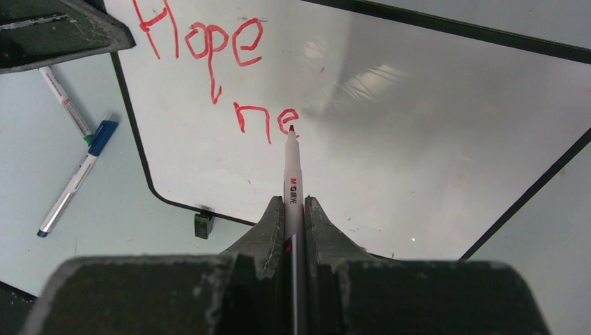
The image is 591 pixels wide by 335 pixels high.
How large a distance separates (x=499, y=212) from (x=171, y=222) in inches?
11.85

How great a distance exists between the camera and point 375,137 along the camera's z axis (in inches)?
7.99

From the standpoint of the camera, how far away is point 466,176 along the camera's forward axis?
0.682 feet

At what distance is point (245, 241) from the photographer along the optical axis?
0.293ft

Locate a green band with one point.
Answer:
[88,139]

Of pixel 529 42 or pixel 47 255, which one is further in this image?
pixel 47 255

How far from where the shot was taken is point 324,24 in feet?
0.534

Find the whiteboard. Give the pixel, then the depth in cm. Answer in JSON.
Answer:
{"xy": [418, 119], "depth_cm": 18.8}

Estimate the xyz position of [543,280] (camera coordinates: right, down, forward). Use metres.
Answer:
(0.256, 0.116, 0.309)

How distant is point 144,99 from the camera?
220 millimetres

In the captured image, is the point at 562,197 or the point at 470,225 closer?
the point at 470,225

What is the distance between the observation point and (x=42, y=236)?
0.316m

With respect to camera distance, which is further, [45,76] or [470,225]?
[45,76]

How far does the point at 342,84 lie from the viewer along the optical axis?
0.183 metres

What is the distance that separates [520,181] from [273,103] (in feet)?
0.577

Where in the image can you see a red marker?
(293,174)

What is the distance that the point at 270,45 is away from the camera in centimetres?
17.7

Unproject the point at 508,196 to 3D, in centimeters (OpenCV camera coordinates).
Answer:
(15.0, 2.0, 21.1)

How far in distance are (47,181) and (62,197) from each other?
0.091ft

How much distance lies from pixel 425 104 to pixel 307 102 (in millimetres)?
72
